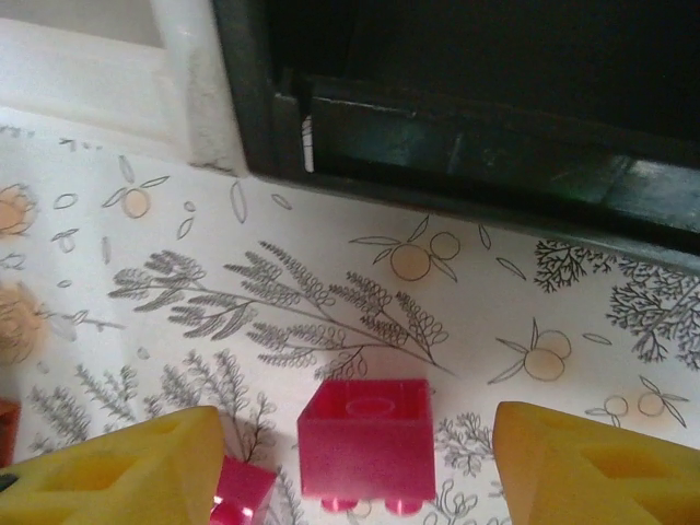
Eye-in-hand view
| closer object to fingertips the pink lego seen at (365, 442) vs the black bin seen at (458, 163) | the pink lego |
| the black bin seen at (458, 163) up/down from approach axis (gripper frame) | up: 5.4 cm |
